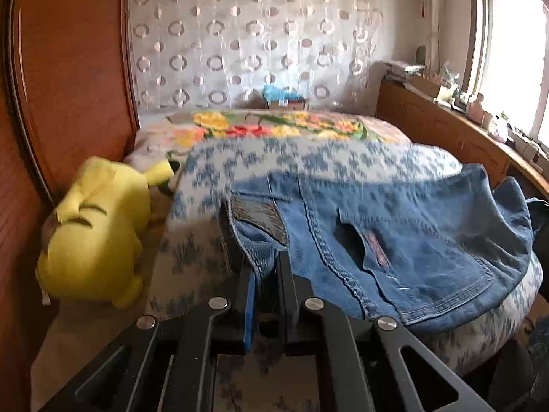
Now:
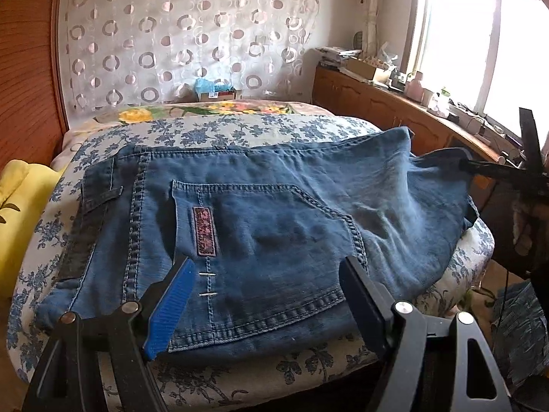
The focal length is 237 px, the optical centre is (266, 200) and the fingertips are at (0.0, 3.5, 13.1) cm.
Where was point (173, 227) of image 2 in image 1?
[356, 245]
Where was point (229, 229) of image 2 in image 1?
[392, 249]
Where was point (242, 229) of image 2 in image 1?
[401, 250]
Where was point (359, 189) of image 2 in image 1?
[461, 222]
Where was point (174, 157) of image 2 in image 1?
[328, 187]
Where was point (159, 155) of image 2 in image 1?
[314, 184]
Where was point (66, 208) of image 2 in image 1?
[198, 229]
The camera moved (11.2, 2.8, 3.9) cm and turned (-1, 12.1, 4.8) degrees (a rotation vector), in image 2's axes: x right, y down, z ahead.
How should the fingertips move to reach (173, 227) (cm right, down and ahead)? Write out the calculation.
Match in image 1: (356, 245)
Lens distortion: too large to triangulate
Depth by eye ≈ 17.8 cm
Right of the camera ≈ -7.4 cm
Down from the camera ≈ 2.1 cm
From the fingertips = (right, down, depth) - fingertips = (-7.4, 2.1, 17.8) - (0.0, 3.5, 13.1) = (-7.4, -1.4, 4.7) cm
Between the fingers? no
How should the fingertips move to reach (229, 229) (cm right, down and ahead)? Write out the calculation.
Match in image 1: (392, 249)
Lens distortion: too large to triangulate
Depth by eye ≈ 18.9 cm
Right of the camera = (x - centre x) × depth / focal length = (229 - 266) × 18.9 / 237 = -3.0 cm
Down from the camera = (y - centre y) × depth / focal length = (229 - 200) × 18.9 / 237 = 2.3 cm
From the fingertips = (right, down, depth) - fingertips = (-3.0, 2.3, 18.9) - (0.0, 3.5, 13.1) = (-3.0, -1.2, 5.8) cm
Between the fingers? no
